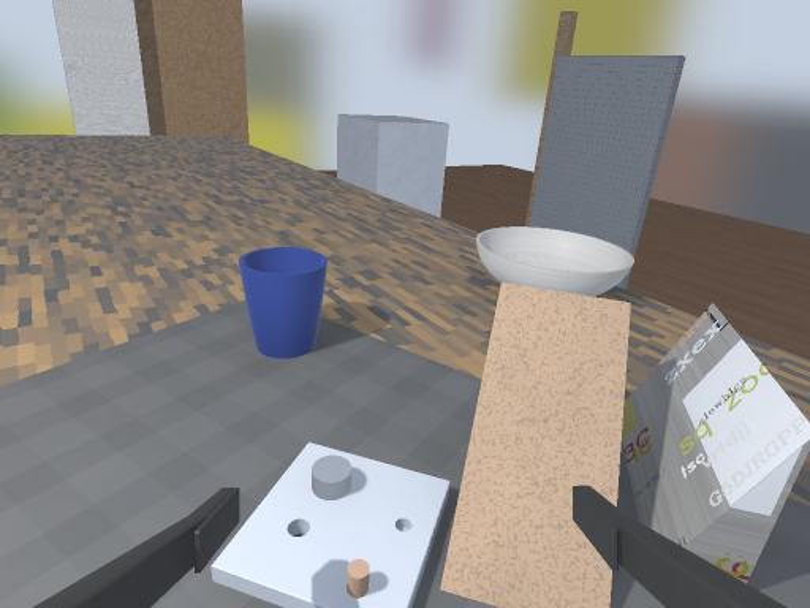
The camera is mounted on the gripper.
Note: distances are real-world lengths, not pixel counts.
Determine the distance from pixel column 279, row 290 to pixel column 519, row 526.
~19.5 cm
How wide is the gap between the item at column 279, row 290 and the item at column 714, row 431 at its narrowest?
~20.0 cm
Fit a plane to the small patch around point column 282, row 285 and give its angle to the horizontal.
~85 degrees
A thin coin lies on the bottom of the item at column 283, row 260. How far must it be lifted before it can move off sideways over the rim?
~5.9 cm
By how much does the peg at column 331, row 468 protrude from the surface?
~1.0 cm
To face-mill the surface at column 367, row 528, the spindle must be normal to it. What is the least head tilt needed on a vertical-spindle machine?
~0 degrees
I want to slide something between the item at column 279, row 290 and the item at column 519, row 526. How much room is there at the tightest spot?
~12.4 cm
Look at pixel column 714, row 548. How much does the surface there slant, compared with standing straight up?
~0 degrees
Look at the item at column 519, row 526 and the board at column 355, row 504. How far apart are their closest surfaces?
~0.6 cm
